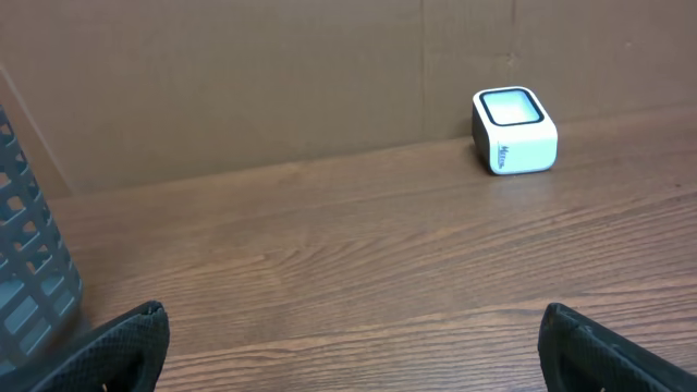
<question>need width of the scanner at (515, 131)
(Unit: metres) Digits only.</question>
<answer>0.113</answer>
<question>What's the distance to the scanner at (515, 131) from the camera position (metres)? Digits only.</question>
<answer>0.468</answer>
